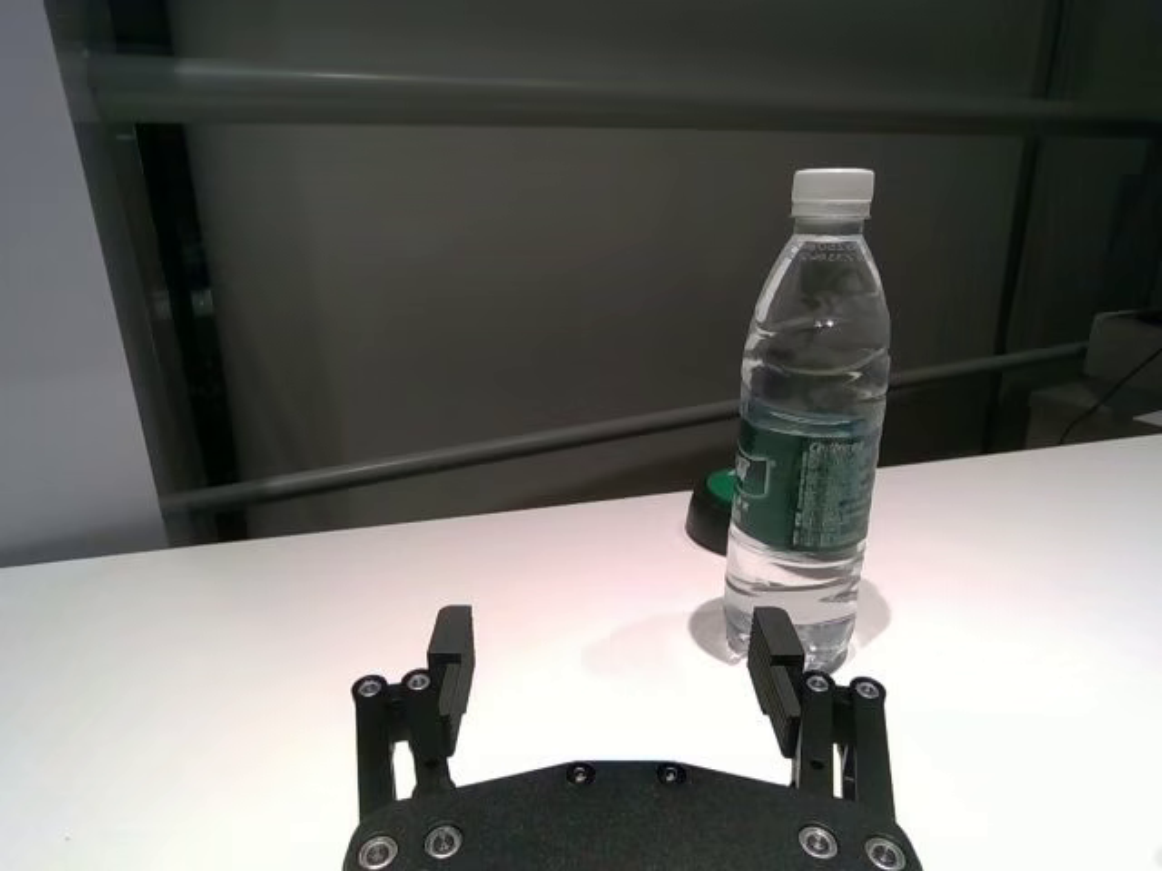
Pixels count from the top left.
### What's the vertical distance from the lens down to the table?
21 centimeters

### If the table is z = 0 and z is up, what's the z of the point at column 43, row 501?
4 centimeters

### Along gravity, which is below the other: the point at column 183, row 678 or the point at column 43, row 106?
the point at column 183, row 678

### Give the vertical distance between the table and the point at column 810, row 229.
20 centimeters

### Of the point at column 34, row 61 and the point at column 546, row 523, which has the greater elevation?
the point at column 34, row 61

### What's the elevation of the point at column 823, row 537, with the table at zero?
8 centimeters

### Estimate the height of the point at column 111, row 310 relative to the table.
15 centimeters

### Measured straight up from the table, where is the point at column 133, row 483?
4 centimeters

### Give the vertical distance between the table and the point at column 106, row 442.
7 centimeters

